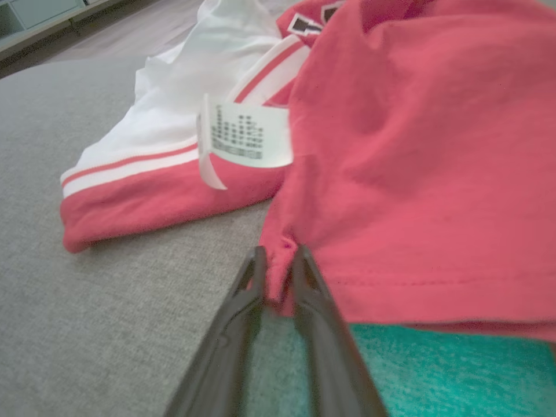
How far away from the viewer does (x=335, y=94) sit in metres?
0.115

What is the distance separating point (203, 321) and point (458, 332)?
78 millimetres

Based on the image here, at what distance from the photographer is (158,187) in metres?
0.125

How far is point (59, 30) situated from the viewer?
5.983ft

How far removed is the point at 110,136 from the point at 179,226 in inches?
2.80

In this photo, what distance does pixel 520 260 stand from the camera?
0.078 m

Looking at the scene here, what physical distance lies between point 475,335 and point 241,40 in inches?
6.09

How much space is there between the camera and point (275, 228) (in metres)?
0.103

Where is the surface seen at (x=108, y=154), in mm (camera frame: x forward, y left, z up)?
(138, 82, 26)

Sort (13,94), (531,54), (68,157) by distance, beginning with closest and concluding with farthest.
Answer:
(531,54) → (68,157) → (13,94)

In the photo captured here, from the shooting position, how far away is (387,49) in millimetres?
117

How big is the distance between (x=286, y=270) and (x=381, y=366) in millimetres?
38

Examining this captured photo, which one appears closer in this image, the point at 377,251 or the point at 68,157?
the point at 377,251

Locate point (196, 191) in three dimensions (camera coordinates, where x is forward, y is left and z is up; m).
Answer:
(0.123, 0.035, 0.007)

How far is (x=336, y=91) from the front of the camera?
11.5cm

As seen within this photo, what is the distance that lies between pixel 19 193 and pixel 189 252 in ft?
0.410

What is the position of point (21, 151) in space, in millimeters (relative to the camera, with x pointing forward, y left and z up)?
(195, 178, 40)

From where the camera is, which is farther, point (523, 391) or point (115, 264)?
point (115, 264)

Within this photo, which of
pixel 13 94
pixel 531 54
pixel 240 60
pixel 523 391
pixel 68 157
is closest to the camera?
pixel 523 391

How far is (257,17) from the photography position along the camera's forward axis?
5.91 inches

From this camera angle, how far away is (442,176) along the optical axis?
100mm

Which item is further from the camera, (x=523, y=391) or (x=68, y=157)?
(x=68, y=157)

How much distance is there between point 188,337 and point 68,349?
0.149 feet
